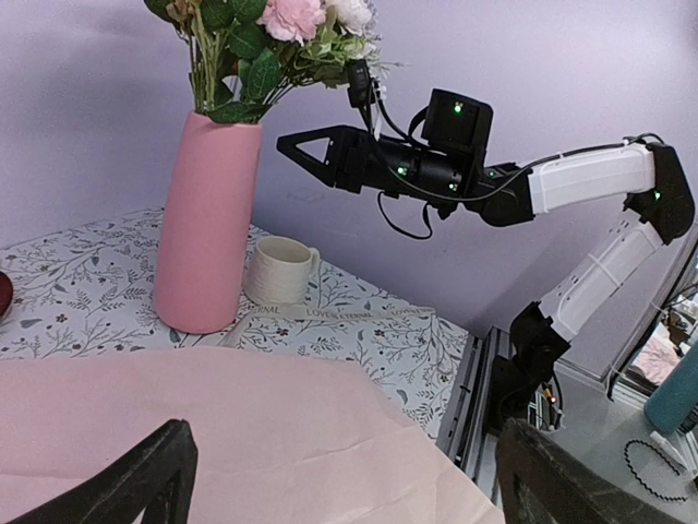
what's the forward distance to the vase located at [202, 248] from the fingertips along the approach axis
A. 30 cm B. 198 cm C. 57 cm D. 106 cm
-> A.
How deep is the pink rose relative to the fingertips, in the gripper's pointing direction?
A. 102 cm B. 29 cm C. 44 cm D. 67 cm
-> B.
Which is closer to the gripper's fingertips, the cream mug or the leaf located at [265, 71]?
A. the cream mug B. the leaf
-> B.
how much sideways and how much vertical for the gripper to target the pink rose
A. 5 cm to the left, 16 cm down B. 5 cm to the left, 16 cm up C. 5 cm to the right, 16 cm down D. 5 cm to the right, 16 cm up
-> B.
Could you work out how far sideways the hand must move to line up with the vase located at [202, 248]?
A. 16 cm to the right B. 16 cm to the left
-> B.
